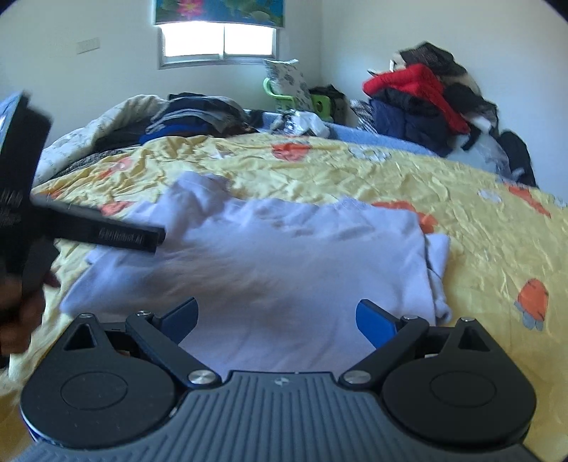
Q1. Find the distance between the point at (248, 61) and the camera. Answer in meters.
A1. Approximately 2.001 m.

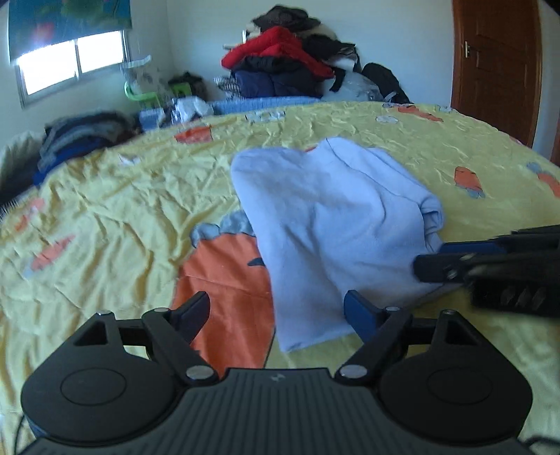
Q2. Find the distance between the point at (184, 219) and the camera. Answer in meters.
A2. Approximately 0.276 m.

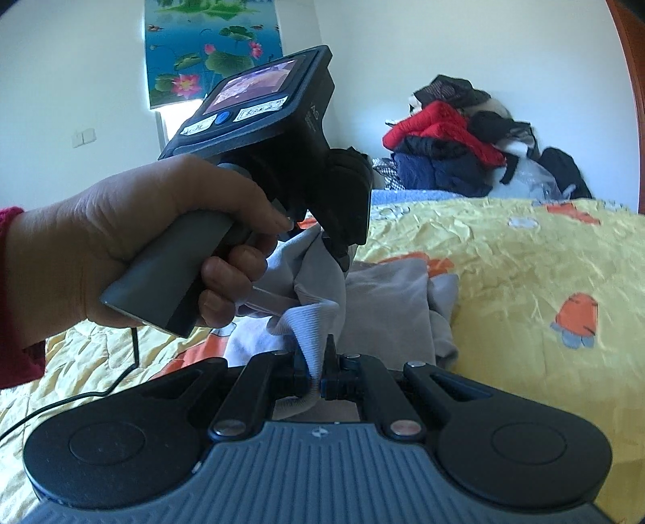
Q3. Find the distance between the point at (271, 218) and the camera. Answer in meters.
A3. Approximately 0.150 m.

